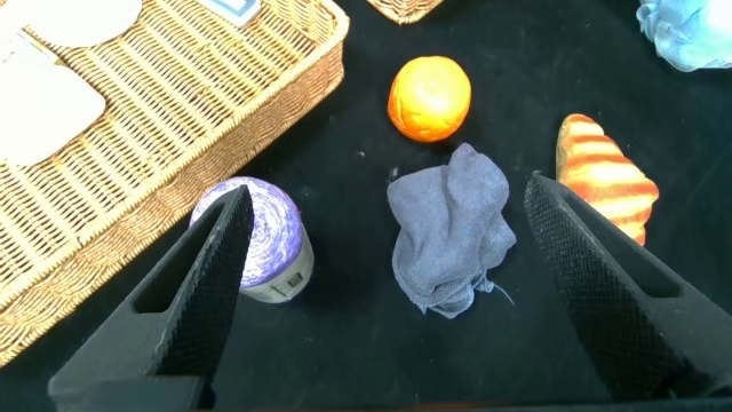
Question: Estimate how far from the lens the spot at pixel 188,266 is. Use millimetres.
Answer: From the viewpoint of this photo, the spot at pixel 188,266 is 86 millimetres away.

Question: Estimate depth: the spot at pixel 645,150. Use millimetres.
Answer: From the viewpoint of this photo, the spot at pixel 645,150 is 373 millimetres away.

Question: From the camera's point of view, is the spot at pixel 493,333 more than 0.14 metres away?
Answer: yes

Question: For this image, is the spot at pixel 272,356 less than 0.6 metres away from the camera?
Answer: yes

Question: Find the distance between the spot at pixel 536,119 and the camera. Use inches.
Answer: Measured from the camera, the spot at pixel 536,119 is 14.7 inches away.

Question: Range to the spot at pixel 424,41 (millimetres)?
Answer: The distance from the camera to the spot at pixel 424,41 is 394 millimetres.

